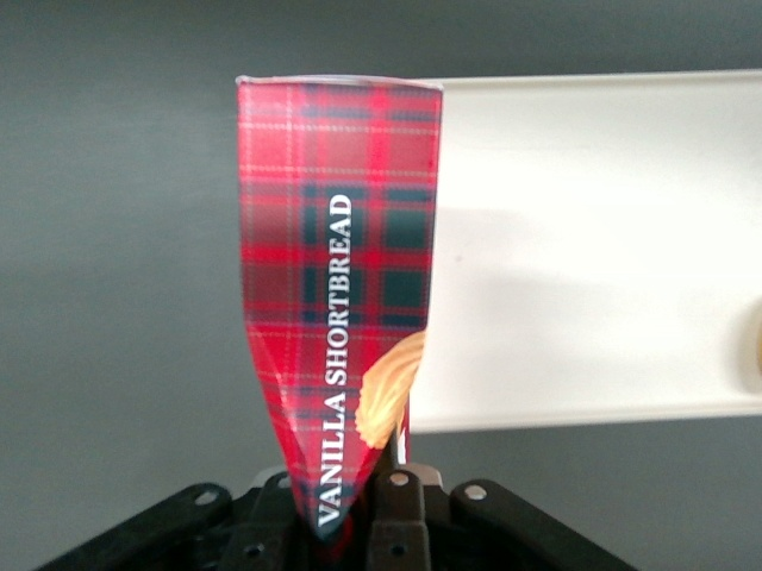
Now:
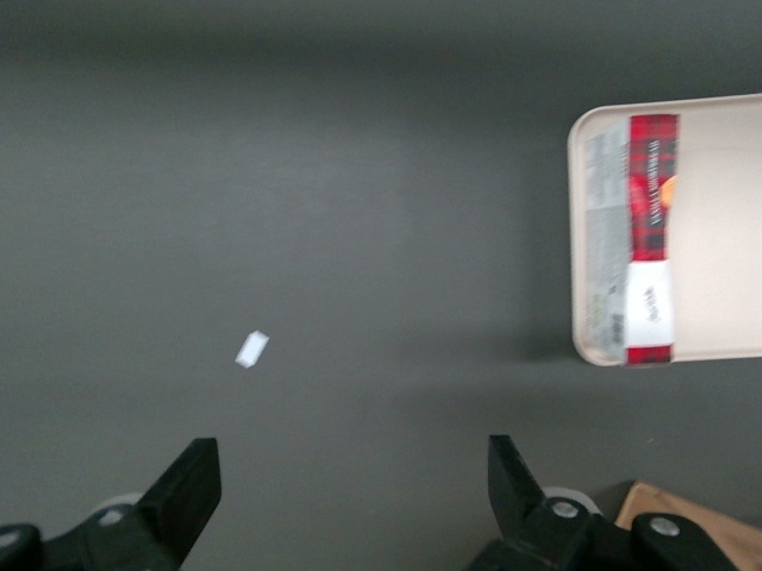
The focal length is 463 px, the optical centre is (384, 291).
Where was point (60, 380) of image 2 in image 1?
out of view
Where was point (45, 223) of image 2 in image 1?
out of view
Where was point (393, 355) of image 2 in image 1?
[138, 410]
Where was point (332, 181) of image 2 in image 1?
[34, 170]
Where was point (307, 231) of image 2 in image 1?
[3, 240]
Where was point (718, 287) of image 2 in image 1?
[562, 329]
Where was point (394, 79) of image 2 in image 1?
[115, 21]
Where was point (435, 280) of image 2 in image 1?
[190, 312]
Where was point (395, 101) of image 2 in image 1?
[120, 56]
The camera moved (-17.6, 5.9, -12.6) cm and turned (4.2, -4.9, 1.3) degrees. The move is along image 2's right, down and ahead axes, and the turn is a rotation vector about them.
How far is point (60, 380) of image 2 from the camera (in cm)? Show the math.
Match in image 1: out of view, so can't triangulate
Estimated depth ≈ 52.7 cm
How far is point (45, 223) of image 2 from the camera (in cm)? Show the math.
Match in image 1: out of view, so can't triangulate
Estimated depth ≈ 50.9 cm
